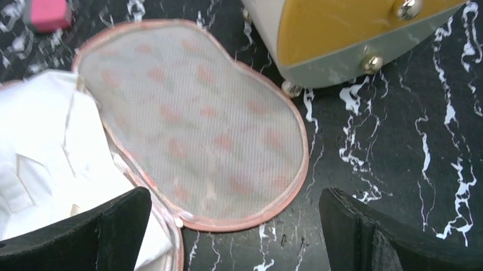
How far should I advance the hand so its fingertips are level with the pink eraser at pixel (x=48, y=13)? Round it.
0.32 m
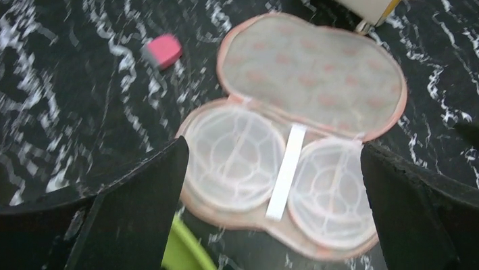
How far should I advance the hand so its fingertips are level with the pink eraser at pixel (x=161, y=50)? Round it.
0.28 m
